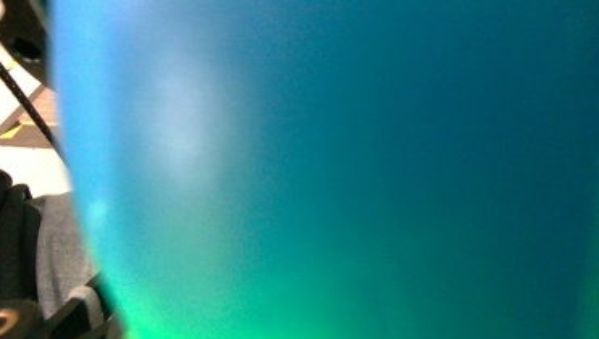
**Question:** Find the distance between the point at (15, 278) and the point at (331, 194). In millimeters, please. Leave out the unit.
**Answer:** 360

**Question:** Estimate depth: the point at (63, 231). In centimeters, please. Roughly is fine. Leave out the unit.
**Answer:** 34

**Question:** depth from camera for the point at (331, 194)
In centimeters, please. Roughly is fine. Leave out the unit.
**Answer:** 4

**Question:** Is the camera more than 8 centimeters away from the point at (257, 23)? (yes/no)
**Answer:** No

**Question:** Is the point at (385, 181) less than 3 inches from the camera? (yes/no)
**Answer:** Yes

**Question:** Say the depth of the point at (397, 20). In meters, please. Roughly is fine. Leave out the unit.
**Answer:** 0.04

